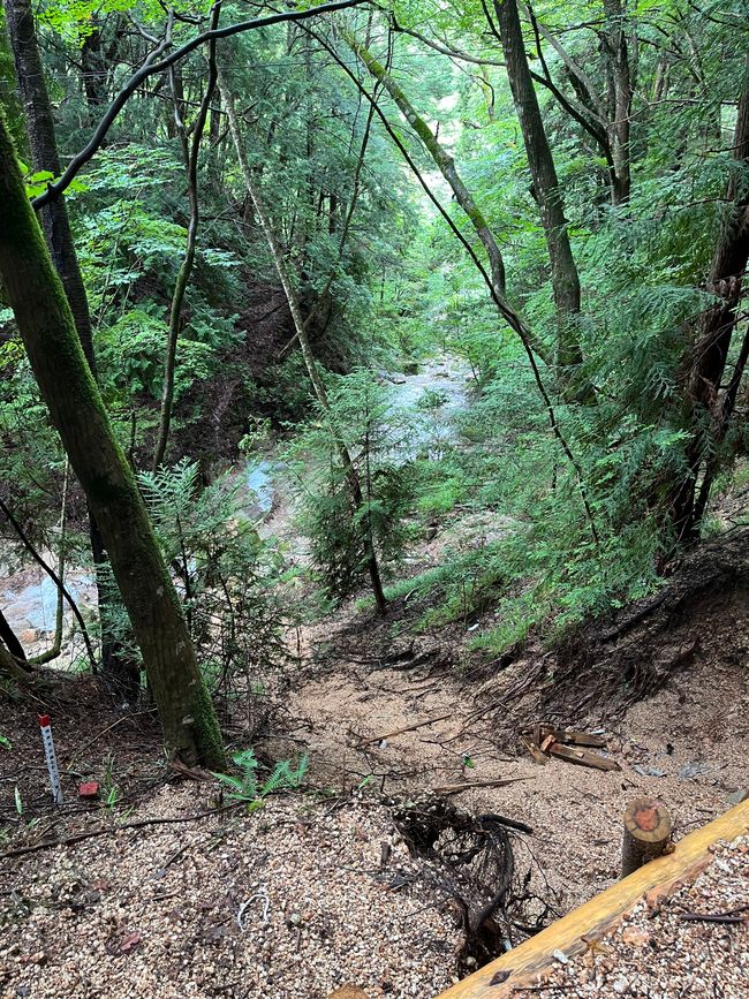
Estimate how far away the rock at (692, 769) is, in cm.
383.1
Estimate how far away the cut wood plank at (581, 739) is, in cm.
447.7
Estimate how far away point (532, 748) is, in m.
4.47
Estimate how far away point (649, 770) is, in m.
3.96
